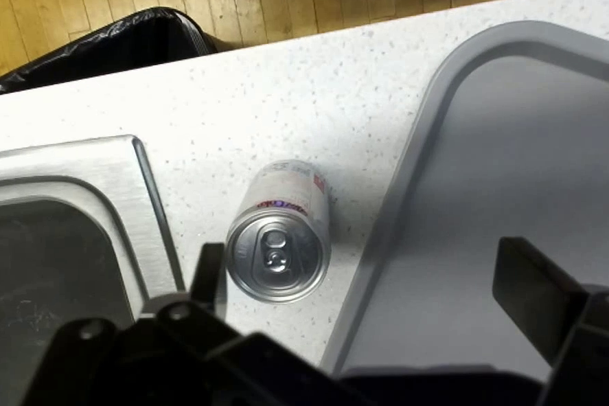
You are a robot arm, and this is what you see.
Quick check: the can located at (x=279, y=231) wider than 7 cm?
No.
Guess how far the can located at (x=279, y=231) is from the lens. No need to be exact.
That's 26 cm.
What's the camera's distance to the grey tray located at (x=553, y=152)? No need to be exact.
33 cm, roughly.
